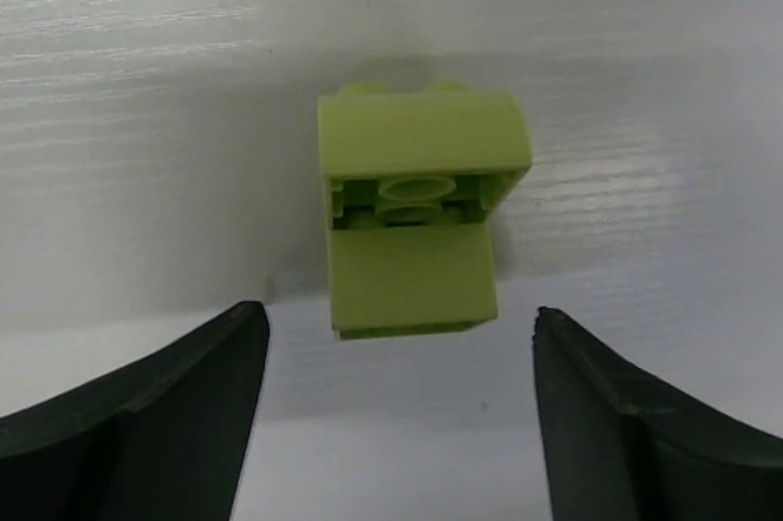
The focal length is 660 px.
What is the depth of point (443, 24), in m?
0.133
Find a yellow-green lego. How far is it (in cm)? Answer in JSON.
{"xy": [420, 165], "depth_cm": 9.8}
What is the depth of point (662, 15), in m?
0.138
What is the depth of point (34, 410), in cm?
8.6
